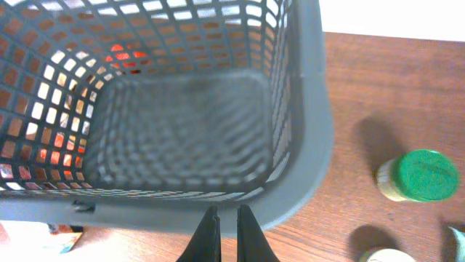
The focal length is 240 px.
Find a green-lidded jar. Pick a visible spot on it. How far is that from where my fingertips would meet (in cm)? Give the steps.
Where the fingertips would meet: pixel (229, 216), depth ≈ 9.5 cm
Green-lidded jar: pixel (417, 177), depth ≈ 29.9 cm
Ahead = object depth - fingertip depth = 29.9 - 9.5 = 20.4 cm
Right of the fingertips ≈ 24.0 cm
Down from the fingertips ≈ 2.6 cm
Distance = √(ahead² + right² + down²) = √(20.4² + 24.0² + 2.6²) = 31.6 cm
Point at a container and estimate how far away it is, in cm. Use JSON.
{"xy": [165, 116], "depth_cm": 46.4}
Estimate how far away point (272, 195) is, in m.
0.14
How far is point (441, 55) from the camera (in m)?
0.43
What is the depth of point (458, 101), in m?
0.40
